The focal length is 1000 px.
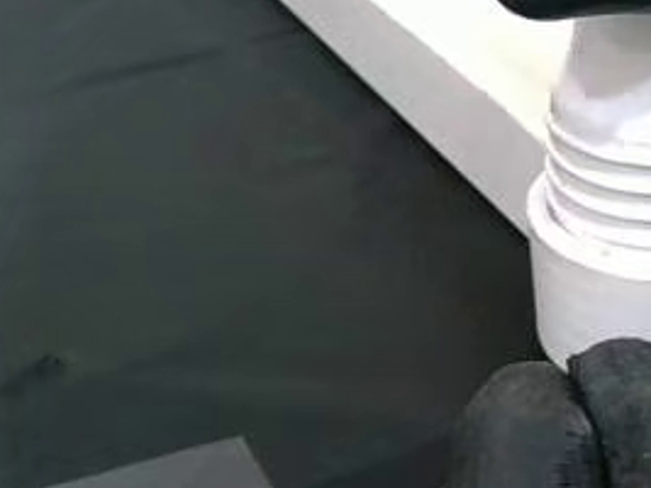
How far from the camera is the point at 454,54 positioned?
0.248 meters

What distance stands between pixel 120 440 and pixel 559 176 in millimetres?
99

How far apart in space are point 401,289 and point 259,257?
0.038 metres

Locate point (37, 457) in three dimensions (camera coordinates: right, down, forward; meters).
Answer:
(-0.053, 0.040, 0.197)

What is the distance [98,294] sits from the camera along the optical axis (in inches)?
9.45

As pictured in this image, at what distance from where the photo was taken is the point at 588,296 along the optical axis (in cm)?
16.9

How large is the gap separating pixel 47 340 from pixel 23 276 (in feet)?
0.088

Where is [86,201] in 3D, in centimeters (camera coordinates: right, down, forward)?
(-6.1, -1.1, 27.5)

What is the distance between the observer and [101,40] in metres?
0.372

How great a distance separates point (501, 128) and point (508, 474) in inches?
6.41

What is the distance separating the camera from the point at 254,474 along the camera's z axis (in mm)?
186

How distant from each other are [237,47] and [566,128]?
208 mm

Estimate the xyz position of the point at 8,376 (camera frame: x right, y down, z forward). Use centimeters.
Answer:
(-6.4, 2.8, 21.9)

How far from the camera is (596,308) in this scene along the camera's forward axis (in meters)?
0.169

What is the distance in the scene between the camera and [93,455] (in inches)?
7.72

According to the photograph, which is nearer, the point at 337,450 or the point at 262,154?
the point at 337,450

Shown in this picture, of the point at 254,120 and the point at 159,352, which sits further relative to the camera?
the point at 254,120

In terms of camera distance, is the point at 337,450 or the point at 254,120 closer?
the point at 337,450

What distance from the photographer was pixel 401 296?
225mm

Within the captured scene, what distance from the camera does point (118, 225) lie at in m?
0.263
